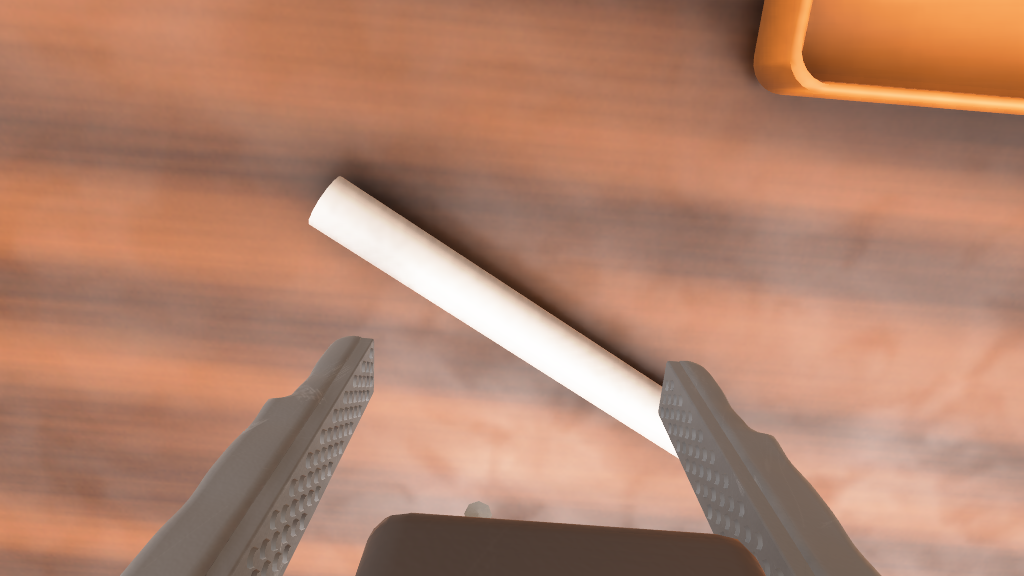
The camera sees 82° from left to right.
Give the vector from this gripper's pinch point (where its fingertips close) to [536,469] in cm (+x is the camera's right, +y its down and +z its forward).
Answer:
(0.7, 4.4, 5.6)

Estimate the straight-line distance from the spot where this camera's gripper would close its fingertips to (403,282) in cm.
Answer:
4.9

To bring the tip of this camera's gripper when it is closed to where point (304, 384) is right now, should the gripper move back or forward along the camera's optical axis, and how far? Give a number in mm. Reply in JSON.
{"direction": "back", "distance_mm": 32}

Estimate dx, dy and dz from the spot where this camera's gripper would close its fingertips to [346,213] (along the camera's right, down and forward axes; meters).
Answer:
(-0.052, -0.047, 0.010)

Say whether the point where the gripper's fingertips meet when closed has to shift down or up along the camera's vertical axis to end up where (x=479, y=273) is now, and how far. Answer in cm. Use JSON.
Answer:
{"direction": "up", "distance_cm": 2.9}

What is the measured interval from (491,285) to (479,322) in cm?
1.2

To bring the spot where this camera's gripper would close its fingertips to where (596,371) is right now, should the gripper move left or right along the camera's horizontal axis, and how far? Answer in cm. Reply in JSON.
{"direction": "right", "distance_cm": 2.6}

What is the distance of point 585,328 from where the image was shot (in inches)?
8.12

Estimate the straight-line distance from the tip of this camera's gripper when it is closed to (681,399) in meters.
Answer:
0.045

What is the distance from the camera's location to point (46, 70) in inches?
7.17

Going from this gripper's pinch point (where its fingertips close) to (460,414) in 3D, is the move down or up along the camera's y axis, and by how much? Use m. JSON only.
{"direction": "down", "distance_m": 0.022}

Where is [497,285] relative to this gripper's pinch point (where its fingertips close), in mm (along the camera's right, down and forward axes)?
(-7, -26, 22)

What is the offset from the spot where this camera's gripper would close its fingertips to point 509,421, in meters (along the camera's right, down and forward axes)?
(-0.003, 0.024, 0.050)

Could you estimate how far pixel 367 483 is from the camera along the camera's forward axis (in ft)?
0.740

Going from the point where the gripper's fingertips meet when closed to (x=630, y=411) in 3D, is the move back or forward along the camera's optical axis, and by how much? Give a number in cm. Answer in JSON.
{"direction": "forward", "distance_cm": 2.9}

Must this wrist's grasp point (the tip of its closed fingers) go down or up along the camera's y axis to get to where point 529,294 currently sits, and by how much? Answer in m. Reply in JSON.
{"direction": "up", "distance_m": 0.023}

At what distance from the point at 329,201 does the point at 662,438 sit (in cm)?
13.2

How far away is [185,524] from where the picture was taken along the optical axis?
89 millimetres

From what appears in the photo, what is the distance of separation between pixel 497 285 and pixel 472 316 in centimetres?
1.3

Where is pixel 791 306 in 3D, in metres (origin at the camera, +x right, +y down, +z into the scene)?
(0.096, 0.006, 0.204)
